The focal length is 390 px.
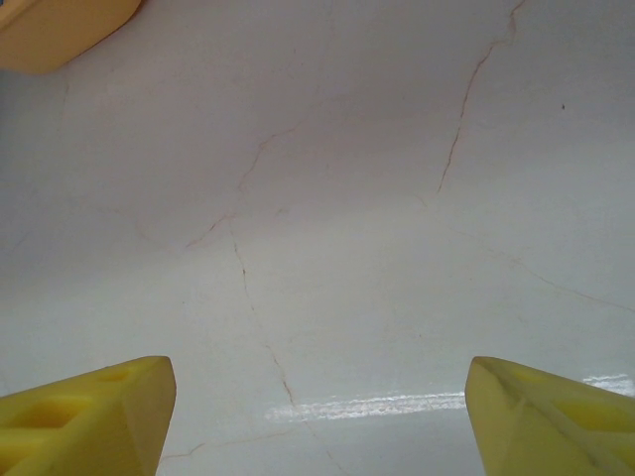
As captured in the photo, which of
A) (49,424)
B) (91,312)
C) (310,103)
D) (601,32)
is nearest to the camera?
(49,424)

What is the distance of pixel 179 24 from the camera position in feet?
0.786

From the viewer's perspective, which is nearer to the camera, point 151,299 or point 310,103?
point 310,103

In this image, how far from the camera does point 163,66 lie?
0.808 feet

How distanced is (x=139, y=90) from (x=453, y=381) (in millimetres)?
259

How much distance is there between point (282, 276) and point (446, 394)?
109 mm

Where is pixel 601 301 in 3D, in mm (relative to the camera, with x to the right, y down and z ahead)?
(130, 29, 175)

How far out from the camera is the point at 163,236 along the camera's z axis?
0.257m

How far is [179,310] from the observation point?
25.7 cm

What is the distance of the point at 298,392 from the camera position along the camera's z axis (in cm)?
23.1

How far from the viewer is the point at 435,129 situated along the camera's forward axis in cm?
19.3

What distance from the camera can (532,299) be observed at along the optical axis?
0.185 m

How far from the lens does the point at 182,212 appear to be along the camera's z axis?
0.250 m

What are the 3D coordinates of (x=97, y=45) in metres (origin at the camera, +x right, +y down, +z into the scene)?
(-0.148, -0.131, 0.263)

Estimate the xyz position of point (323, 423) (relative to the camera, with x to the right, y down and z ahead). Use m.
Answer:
(0.005, 0.109, 0.227)

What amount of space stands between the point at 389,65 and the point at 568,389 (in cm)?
17.1

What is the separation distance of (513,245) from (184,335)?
205 mm

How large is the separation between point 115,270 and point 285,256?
0.434ft

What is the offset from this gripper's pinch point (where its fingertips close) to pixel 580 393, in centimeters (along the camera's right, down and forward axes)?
(4.9, -0.4, -2.1)

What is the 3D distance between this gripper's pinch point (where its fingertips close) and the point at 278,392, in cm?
15.6

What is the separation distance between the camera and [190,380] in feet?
0.847

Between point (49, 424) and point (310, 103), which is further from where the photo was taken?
point (310, 103)

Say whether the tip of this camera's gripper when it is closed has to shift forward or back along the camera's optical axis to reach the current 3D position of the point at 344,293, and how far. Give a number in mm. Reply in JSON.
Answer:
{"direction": "forward", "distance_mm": 123}

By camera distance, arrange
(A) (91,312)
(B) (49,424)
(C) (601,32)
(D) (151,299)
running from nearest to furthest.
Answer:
(B) (49,424) < (C) (601,32) < (D) (151,299) < (A) (91,312)

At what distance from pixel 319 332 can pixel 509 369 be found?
14.8 centimetres

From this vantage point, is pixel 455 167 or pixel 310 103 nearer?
pixel 455 167

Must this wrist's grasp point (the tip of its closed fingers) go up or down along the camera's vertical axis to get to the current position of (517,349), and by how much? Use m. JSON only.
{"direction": "down", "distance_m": 0.021}
